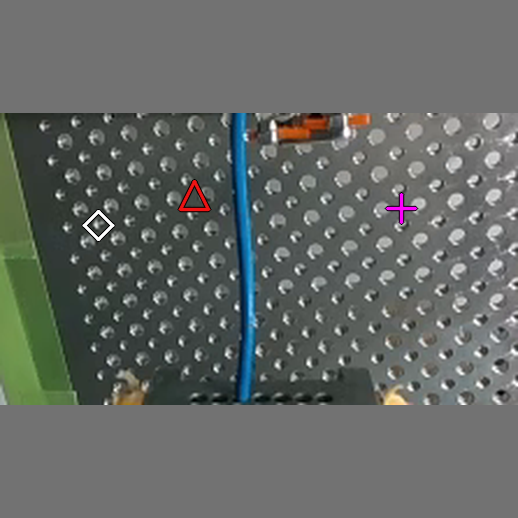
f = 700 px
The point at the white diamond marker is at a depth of 43cm.
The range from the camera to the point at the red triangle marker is 42cm.
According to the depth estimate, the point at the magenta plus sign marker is 40cm from the camera.
